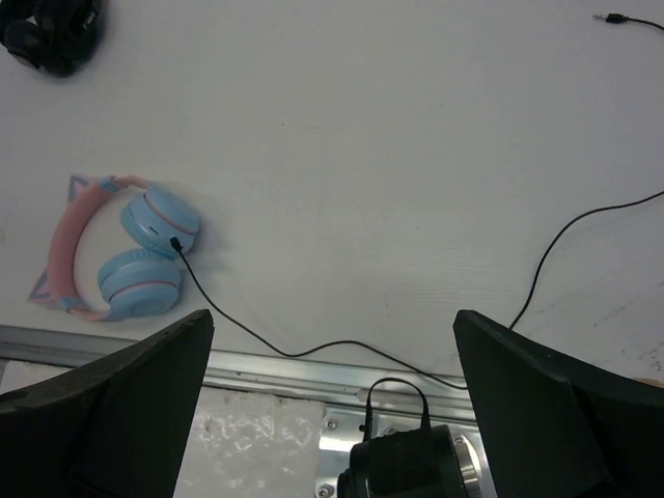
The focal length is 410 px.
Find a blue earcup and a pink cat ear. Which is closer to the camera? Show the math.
Blue earcup: pixel (139, 280), depth ≈ 41.4 cm
Pink cat ear: pixel (39, 295), depth ≈ 51.8 cm
Compare the depths: 41.4 < 51.8
Closer: blue earcup
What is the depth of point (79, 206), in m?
0.520
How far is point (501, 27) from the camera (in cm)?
47.7
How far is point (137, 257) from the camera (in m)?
0.419
